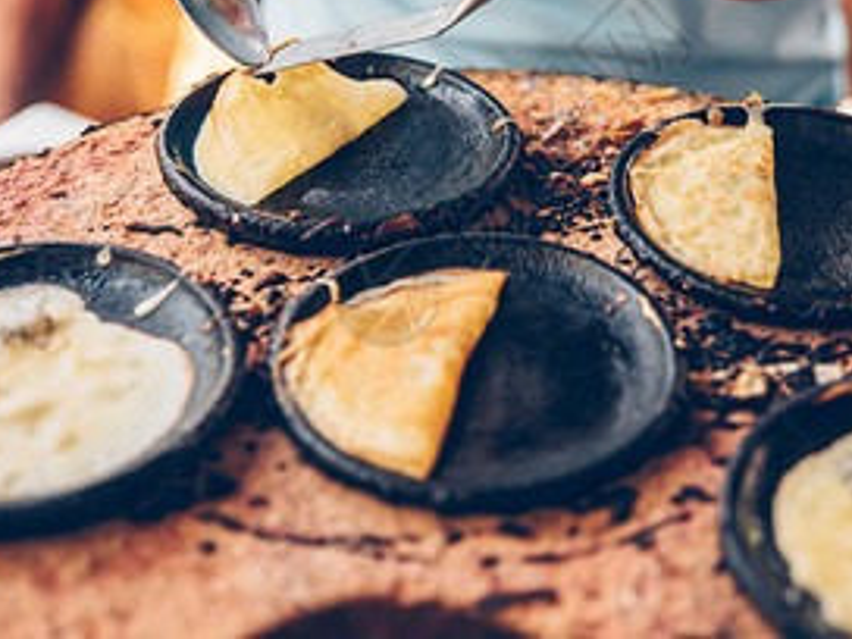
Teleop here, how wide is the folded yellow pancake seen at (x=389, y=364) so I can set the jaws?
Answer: 5.2 cm
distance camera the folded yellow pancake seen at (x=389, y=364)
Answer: 52.8 cm
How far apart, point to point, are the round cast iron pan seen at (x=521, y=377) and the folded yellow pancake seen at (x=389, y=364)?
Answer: 4.3 cm
